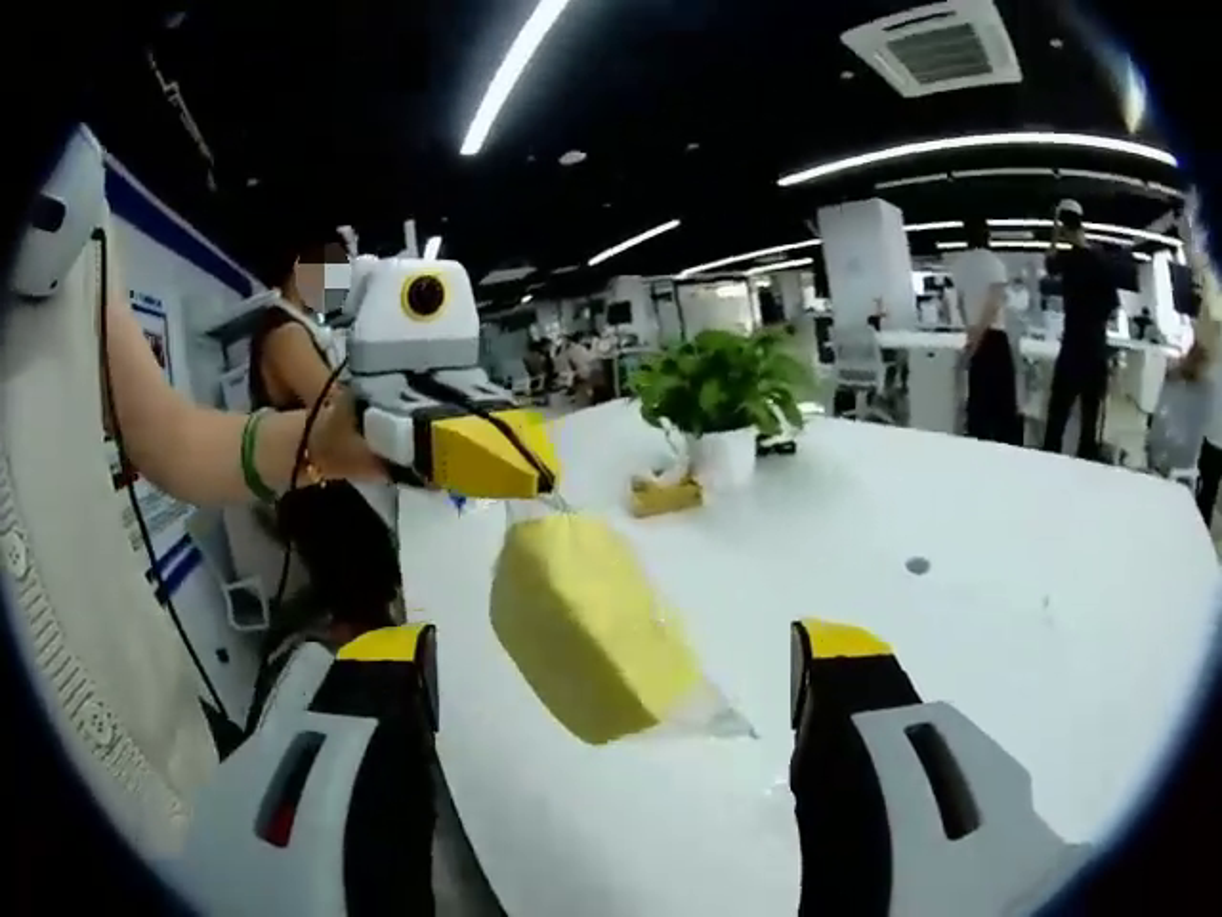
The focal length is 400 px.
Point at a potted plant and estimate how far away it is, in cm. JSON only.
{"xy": [722, 386], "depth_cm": 71.1}
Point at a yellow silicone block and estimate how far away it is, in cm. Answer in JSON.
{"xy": [583, 625], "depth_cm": 12.1}
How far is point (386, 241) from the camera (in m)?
3.522
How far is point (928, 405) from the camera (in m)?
2.409
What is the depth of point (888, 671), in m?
0.066
